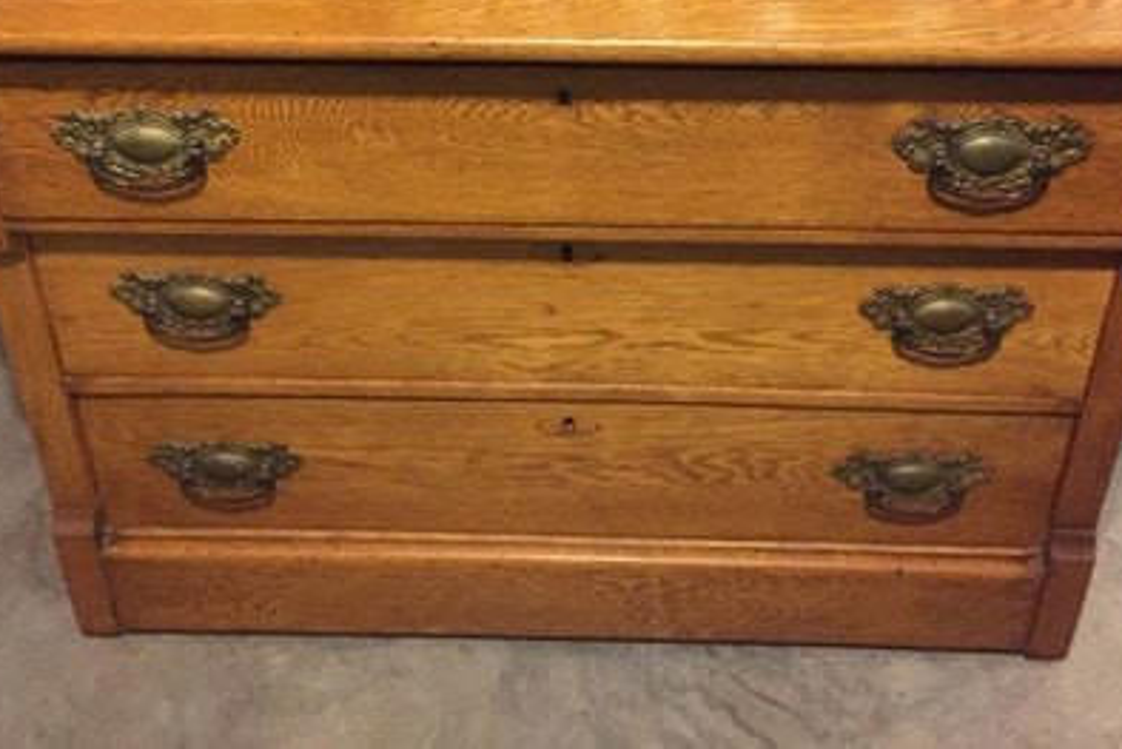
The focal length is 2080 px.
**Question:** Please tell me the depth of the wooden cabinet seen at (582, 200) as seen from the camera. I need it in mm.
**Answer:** roughly 1651 mm

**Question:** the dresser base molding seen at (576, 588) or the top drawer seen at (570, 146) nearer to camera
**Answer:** the top drawer

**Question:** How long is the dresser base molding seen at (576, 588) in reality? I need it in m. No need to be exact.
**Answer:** roughly 0.84 m

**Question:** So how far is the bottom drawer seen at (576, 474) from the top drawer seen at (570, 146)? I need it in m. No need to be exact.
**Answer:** roughly 0.37 m

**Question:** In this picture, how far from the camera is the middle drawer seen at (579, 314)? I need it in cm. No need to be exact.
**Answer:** roughly 174 cm

